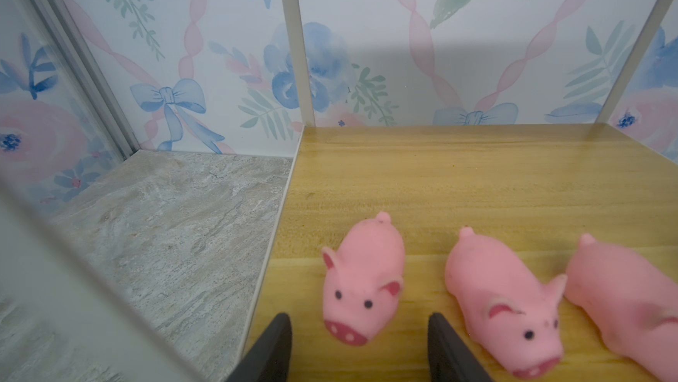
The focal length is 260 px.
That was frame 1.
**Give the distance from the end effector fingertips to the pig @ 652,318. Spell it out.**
Four inches.

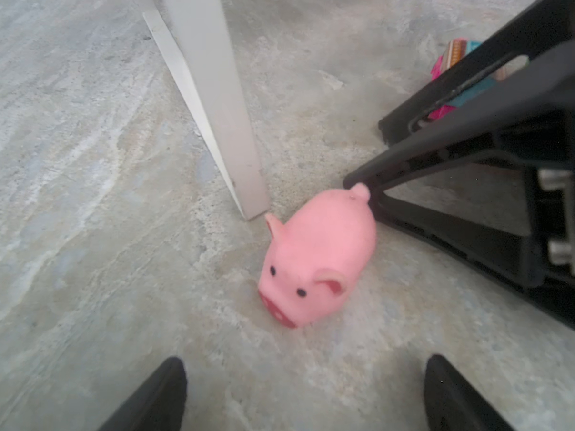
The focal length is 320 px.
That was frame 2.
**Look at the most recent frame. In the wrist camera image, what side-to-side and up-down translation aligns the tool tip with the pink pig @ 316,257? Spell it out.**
Right: zero inches, up: one inch.

